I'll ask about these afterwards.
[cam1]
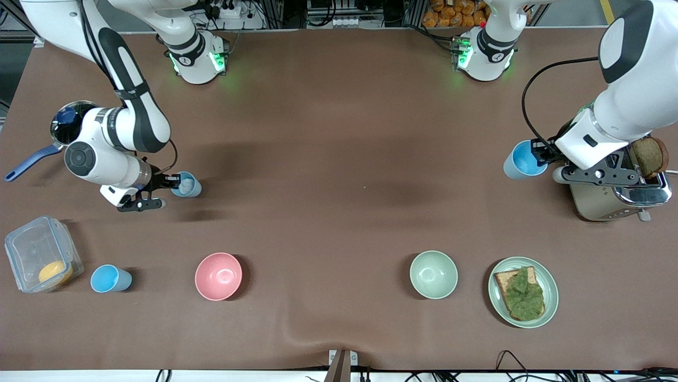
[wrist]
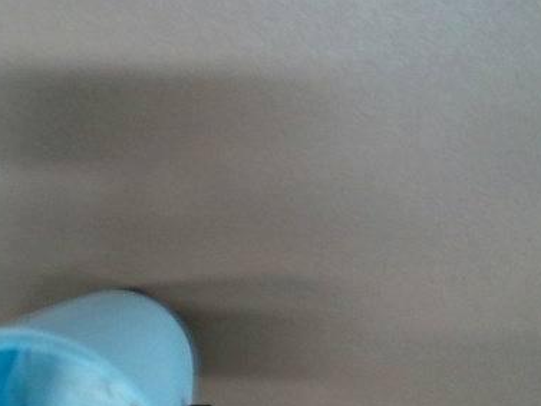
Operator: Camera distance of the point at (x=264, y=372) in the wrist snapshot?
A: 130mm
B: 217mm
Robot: B
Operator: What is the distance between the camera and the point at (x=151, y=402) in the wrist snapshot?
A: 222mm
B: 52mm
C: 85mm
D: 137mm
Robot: D
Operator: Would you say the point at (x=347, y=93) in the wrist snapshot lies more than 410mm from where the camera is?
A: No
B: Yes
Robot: A
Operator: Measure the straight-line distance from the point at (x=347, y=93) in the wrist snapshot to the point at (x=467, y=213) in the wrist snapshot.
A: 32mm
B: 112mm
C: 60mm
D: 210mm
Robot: C
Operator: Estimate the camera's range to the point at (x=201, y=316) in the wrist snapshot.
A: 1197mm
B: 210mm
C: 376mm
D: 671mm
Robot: B
